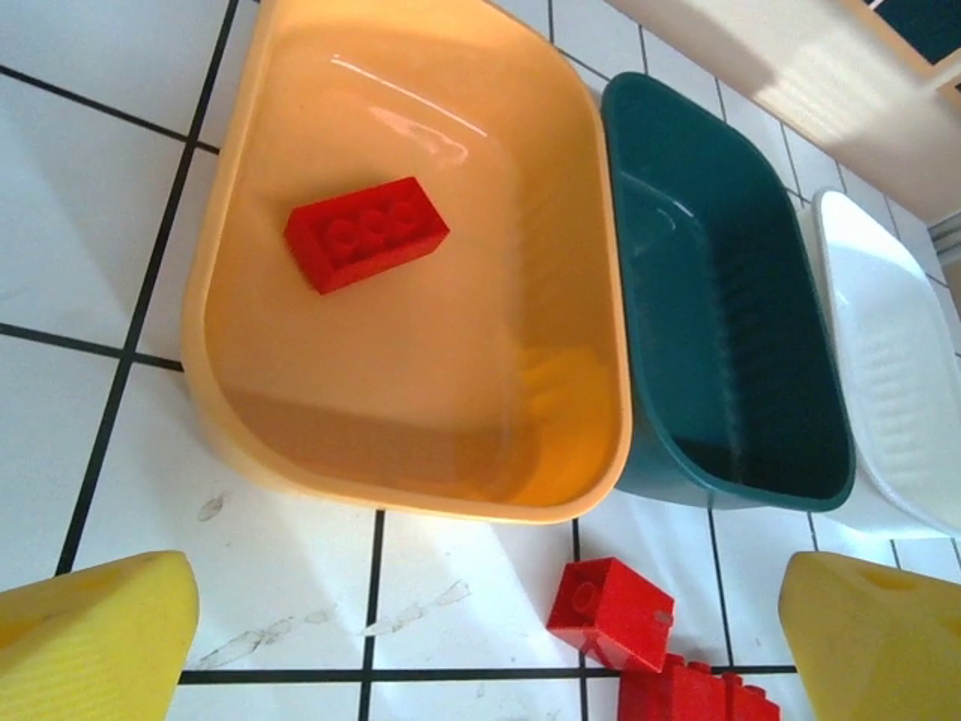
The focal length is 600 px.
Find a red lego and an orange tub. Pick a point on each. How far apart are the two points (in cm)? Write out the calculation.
Red lego: at (346, 239), depth ~ 24.3 cm
Orange tub: at (452, 383), depth ~ 27.0 cm
Offset in the image plane ~ 7.4 cm
Depth offset = 27.0 - 24.3 = 2.7 cm
Straight-line distance = sqrt(offset in the image plane**2 + depth offset**2) = sqrt(7.4**2 + 2.7**2) = 7.9 cm
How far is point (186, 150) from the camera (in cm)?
24.6
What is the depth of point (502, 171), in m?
0.34
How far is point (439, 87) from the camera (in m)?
0.32
